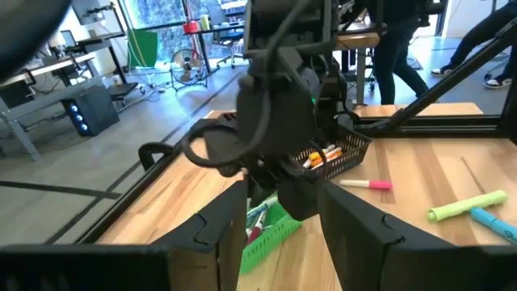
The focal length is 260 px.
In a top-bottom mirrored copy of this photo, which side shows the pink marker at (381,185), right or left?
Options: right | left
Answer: right
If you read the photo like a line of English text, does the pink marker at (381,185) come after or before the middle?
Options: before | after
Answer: after
